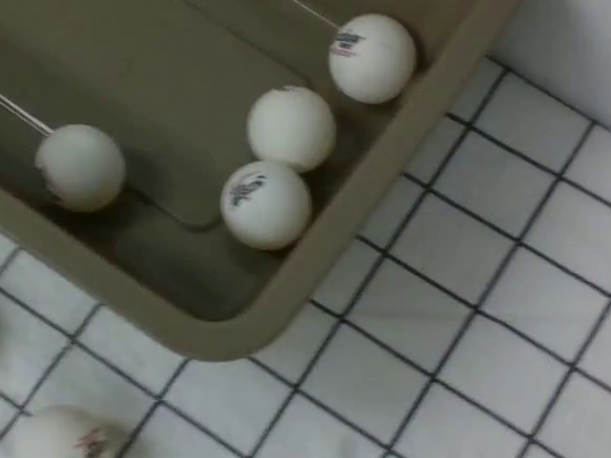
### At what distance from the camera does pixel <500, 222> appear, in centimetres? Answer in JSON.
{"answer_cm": 46.3}

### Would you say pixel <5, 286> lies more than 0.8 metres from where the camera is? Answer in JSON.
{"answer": false}

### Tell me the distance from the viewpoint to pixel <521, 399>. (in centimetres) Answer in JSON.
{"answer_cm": 43.4}

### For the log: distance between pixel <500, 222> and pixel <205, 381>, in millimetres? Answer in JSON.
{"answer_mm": 158}

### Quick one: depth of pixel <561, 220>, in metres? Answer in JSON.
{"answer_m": 0.465}

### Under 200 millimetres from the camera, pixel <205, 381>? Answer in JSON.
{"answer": false}

